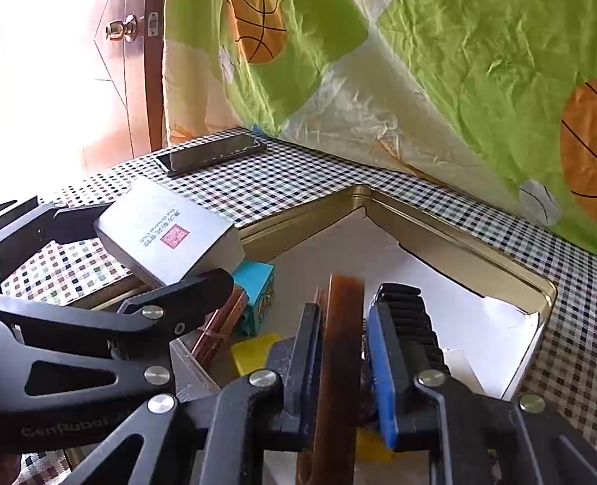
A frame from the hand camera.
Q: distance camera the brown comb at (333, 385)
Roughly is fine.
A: About 10 cm.
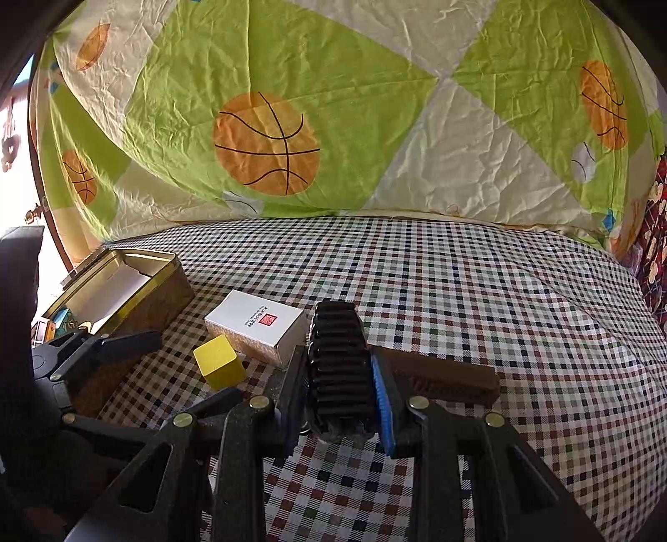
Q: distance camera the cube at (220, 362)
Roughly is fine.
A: About 15 cm.
